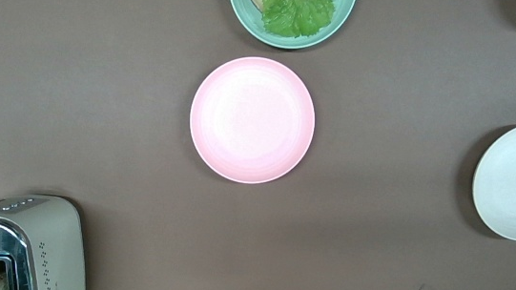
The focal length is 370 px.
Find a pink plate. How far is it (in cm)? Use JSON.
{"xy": [251, 107], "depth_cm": 61.3}
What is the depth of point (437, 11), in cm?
58.4
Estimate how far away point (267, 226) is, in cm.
64.8
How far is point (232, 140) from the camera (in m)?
0.62
